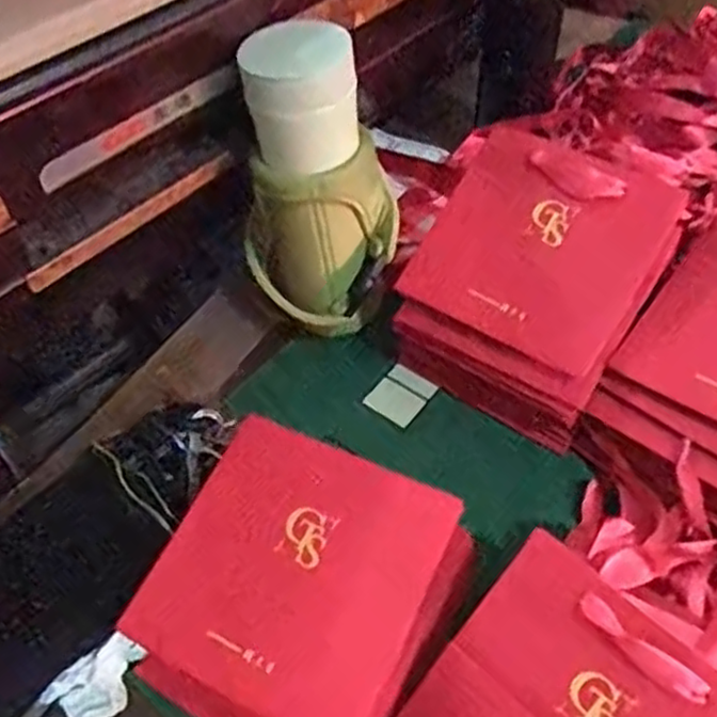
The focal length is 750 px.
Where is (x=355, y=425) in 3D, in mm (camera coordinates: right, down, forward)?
(-2, 47, 531)

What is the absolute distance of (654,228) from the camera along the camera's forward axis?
1.559 ft

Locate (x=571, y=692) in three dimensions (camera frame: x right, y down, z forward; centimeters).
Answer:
(10.3, 16.3, 36.6)

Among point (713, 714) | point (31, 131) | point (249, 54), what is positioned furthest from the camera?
point (249, 54)

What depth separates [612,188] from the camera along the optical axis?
48.4 centimetres

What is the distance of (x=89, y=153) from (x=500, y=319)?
0.875ft

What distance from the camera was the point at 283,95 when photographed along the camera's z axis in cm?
43.6

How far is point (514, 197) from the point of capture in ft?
1.644

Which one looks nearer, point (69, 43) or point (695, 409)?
point (69, 43)

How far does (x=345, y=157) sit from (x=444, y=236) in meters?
0.085

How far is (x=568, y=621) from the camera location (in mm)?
373

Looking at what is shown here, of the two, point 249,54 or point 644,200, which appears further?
point 644,200

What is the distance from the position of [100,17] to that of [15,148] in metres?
0.082

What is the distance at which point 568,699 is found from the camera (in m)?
0.366

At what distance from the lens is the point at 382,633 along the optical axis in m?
0.397

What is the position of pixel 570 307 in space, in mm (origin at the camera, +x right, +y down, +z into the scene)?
(135, -32, 480)

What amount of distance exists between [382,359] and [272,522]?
19.2 cm

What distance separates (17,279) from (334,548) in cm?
23.3

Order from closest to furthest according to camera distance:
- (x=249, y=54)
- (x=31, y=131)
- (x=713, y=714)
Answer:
(x=713, y=714), (x=31, y=131), (x=249, y=54)

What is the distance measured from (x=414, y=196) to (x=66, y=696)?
0.455 meters

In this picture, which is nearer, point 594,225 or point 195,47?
point 195,47

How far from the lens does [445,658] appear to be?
0.386 meters

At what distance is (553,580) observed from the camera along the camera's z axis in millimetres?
378
